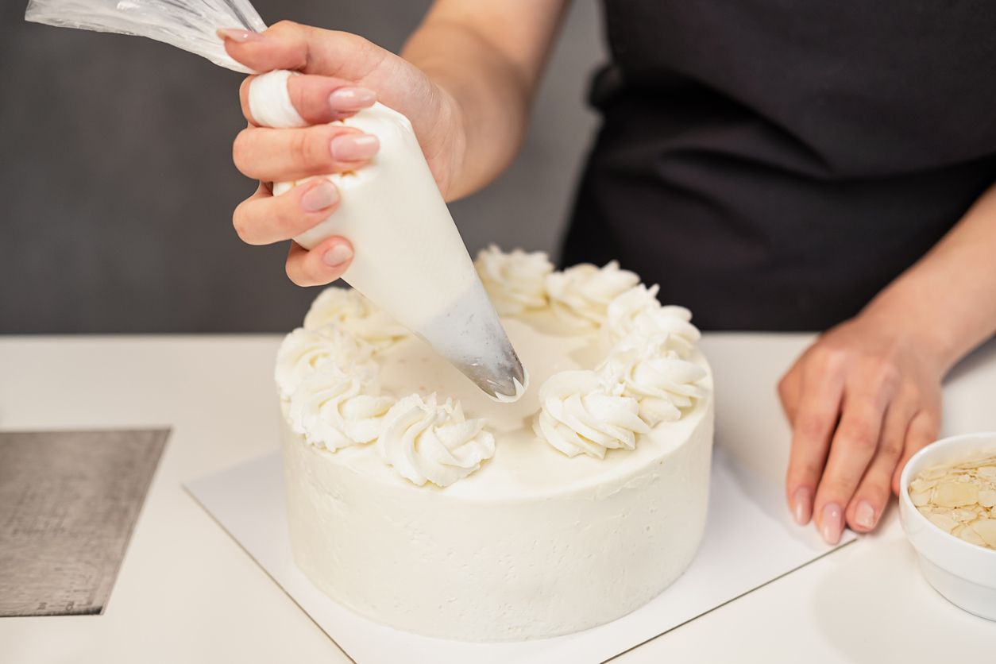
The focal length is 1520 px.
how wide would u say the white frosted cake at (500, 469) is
0.172 m
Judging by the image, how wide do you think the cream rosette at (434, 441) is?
0.044 m
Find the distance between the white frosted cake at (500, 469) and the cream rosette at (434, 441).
0.031 m
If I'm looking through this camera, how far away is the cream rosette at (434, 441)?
0.591 m
